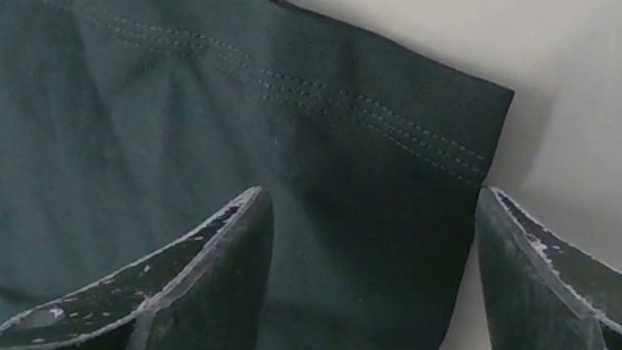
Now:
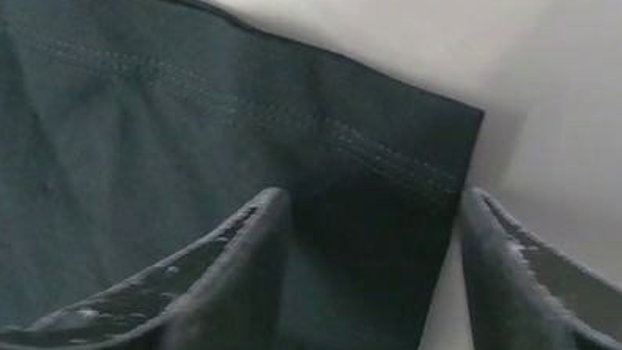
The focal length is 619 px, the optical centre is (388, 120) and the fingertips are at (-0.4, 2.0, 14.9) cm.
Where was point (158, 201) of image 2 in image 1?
[203, 172]
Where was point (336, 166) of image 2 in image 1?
[366, 143]
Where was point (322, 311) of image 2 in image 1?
[352, 286]
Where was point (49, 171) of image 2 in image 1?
[106, 142]
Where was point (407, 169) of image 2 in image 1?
[435, 147]
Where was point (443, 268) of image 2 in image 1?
[471, 253]
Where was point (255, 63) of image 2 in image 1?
[292, 40]
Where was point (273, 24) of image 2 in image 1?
[312, 0]
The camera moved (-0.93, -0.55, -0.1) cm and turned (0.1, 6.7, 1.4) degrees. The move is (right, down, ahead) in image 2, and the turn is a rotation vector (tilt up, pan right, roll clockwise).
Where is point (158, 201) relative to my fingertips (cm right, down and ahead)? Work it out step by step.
Match in image 1: (203, 172)
Lens distortion: small
Without the rotation = (203, 172) rotated by (-0.1, -6.7, -1.4) degrees = (122, 181)
Parallax in x = 122 - 158 = -36 px
Pixels from centre = 122 - 388 = -266 px
Depth = (focal length * move right - pixels from centre * move ahead) / parallax = (619 * (-0.93) - (-266) * (-0.1)) / (-36) = (-575.67 - 26.6) / (-36) = -602.27 / (-36) = 16.7 cm
Right of the camera = (x - centre x) * depth / focal length = (158 - 388) * 16.7 / 619 = -6.2 cm
Down from the camera = (y - centre y) * depth / focal length = (201 - 120) * 16.7 / 619 = 2.2 cm
Offset = (right, down, depth) - fingertips = (-6.2, 2.2, 16.7) - (-0.4, 2.0, 14.9) = (-5.8, 0.2, 1.8) cm
Between the fingers? no
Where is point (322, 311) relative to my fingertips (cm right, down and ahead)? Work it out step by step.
Match in image 1: (352, 286)
Lens distortion: small
Without the rotation = (352, 286) rotated by (-0.1, -6.7, -1.4) degrees = (283, 291)
Parallax in x = 283 - 322 = -39 px
Pixels from centre = 283 - 388 = -105 px
Depth = (focal length * move right - pixels from centre * move ahead) / parallax = (619 * (-0.93) - (-105) * (-0.1)) / (-39) = (-575.67 - 10.5) / (-39) = -586.17 / (-39) = 15.0 cm
Right of the camera = (x - centre x) * depth / focal length = (322 - 388) * 15.0 / 619 = -1.6 cm
Down from the camera = (y - centre y) * depth / focal length = (311 - 120) * 15.0 / 619 = 4.6 cm
Offset = (right, down, depth) - fingertips = (-1.6, 4.6, 15.0) - (-0.4, 2.0, 14.9) = (-1.2, 2.6, 0.1) cm
Between the fingers? maybe
